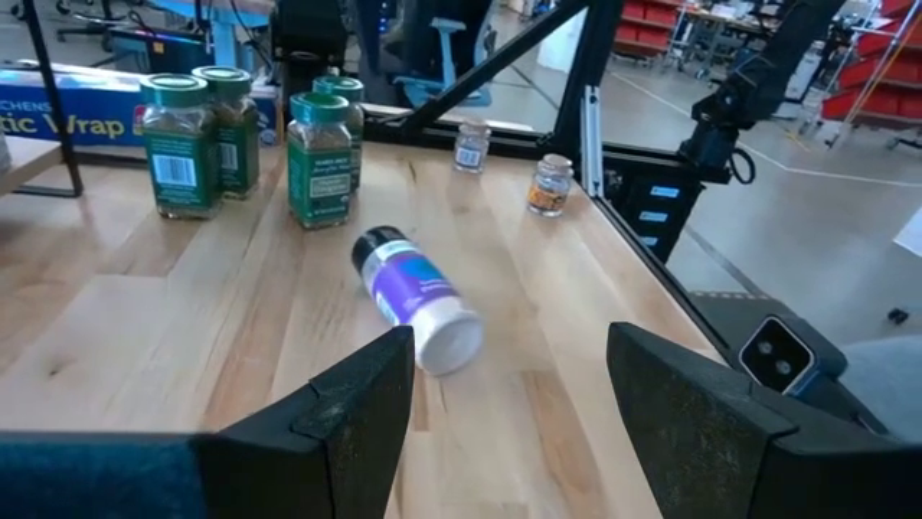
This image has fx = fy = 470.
Q1. Would choosing the black lid be an error if the request was for whichever of the black lid and the dark-lidded jar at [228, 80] is further left in the image?
A1. yes

Q2. With the picture turned half a revolution, where would the black lid lie relative to the gripper, right or left?
A2. right

Q3. Zoomed in at the top of this image and scrolling down, which of the dark-lidded jar or the black lid comes into view first?
A3. the dark-lidded jar

Q4. If the gripper slid straight sideways into the dark-lidded jar, which side of the dark-lidded jar, as the camera sees it, would not take the hit, left or right?
A4. left

Q5. Ranked by vertical place in the image, with rank 1 nearest the top edge, which of the black lid or the dark-lidded jar has the higher-numbered rank?
A5. the black lid

